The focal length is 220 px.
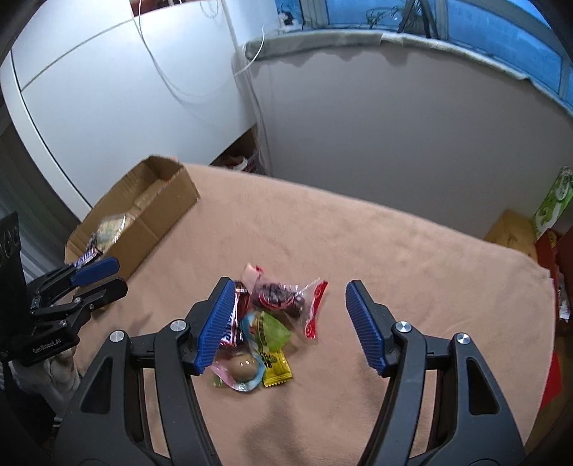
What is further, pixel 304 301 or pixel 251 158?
pixel 251 158

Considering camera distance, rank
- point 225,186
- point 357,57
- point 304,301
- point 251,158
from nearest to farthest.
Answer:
point 304,301 → point 225,186 → point 357,57 → point 251,158

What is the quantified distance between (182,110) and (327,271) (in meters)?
0.56

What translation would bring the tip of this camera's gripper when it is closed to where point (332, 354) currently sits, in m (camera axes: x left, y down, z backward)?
(-0.038, 0.079, -0.044)

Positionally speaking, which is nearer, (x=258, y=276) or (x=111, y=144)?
(x=258, y=276)

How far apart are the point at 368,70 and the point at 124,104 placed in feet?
2.01

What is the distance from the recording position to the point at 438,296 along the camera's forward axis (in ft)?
0.59

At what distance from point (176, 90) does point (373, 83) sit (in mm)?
526

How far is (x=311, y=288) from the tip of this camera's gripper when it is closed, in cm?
8.9

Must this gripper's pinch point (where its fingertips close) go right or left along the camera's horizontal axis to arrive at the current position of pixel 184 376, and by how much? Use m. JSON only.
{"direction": "left", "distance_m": 0.033}

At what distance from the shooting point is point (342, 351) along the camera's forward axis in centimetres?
17.3

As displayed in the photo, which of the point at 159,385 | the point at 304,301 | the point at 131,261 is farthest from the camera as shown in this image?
the point at 131,261

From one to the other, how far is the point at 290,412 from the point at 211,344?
13.8 centimetres

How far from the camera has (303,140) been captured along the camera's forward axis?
751 mm

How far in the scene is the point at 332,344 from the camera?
0.589 feet

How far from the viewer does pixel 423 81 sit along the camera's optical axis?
0.39 m

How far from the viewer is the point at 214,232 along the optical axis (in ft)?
0.95

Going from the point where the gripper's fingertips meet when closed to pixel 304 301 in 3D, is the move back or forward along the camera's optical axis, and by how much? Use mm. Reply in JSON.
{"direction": "forward", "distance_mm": 63}

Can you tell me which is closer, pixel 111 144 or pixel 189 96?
pixel 111 144

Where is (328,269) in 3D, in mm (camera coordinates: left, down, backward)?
(-42, 45, -228)

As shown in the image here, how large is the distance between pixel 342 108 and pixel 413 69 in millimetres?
254

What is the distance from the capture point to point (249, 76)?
624 millimetres

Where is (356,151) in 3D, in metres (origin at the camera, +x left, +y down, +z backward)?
(-0.222, -0.248, -0.670)

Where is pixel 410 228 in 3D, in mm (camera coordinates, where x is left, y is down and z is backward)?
(-147, 2, -237)

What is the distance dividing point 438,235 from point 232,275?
251 mm

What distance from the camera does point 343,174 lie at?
77.3cm

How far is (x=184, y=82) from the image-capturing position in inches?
17.98
